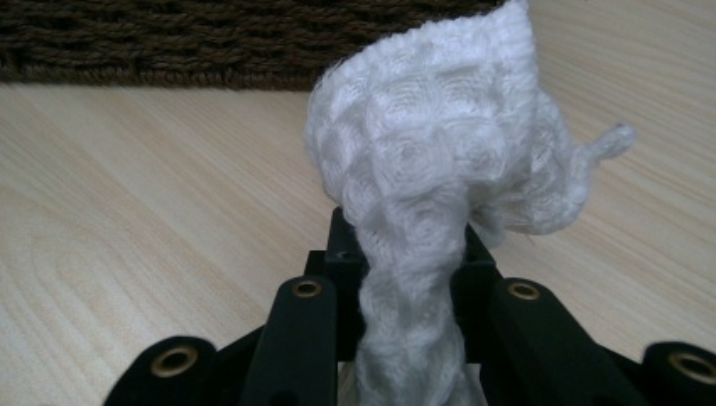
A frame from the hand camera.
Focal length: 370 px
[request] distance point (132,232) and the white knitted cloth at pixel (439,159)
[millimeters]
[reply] approx 136 millimeters
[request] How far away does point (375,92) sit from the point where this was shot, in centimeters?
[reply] About 7.4 centimeters from the camera.
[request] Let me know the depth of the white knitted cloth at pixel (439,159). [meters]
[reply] Roughly 0.068 meters from the viewpoint.
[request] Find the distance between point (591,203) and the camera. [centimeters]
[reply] Around 16.7 centimeters.
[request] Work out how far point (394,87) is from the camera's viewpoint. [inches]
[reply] About 2.9 inches.
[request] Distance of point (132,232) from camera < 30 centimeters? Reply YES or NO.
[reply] YES
